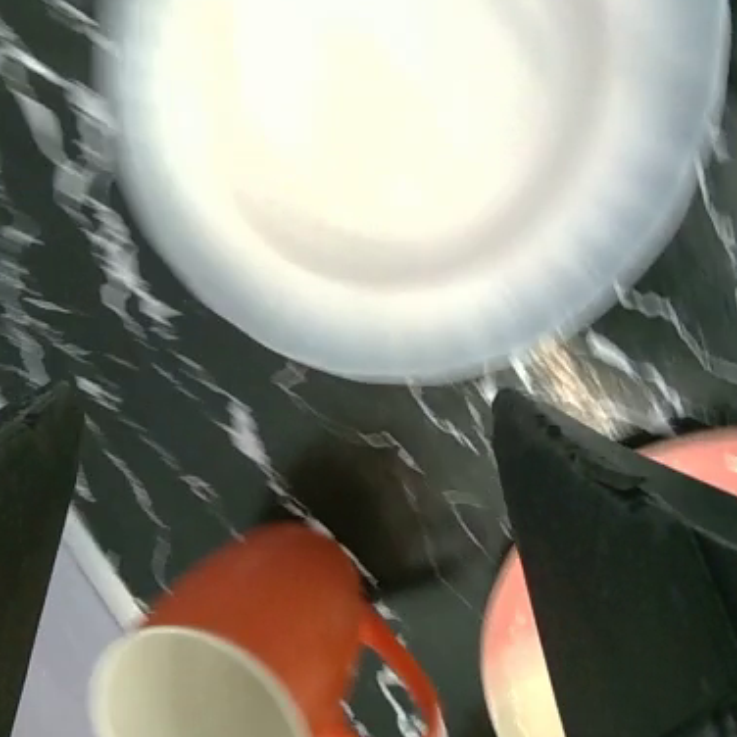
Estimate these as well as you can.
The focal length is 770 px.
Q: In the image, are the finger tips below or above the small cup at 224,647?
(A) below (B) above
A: B
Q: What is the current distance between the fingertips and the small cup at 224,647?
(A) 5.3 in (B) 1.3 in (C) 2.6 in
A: A
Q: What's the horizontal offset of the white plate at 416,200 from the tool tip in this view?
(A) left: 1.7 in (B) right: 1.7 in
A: B
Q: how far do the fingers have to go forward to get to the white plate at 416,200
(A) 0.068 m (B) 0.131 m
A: B
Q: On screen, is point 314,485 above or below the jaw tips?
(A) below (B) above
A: A
